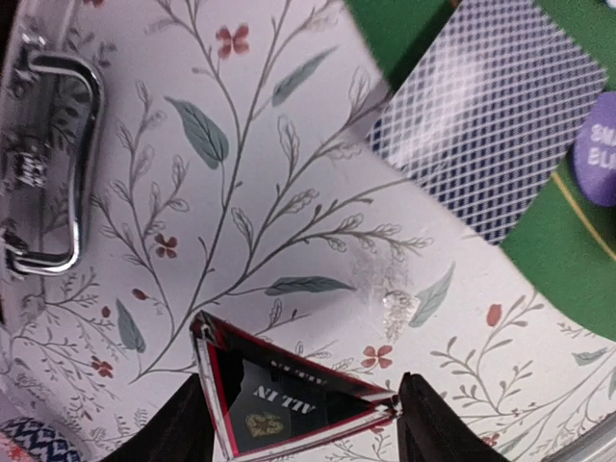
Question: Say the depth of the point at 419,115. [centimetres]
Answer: 9.7

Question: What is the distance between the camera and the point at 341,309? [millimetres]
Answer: 128

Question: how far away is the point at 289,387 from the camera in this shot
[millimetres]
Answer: 83

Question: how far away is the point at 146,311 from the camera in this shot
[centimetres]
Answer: 14.4

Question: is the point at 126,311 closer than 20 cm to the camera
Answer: yes

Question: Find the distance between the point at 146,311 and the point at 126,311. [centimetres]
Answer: 1.4

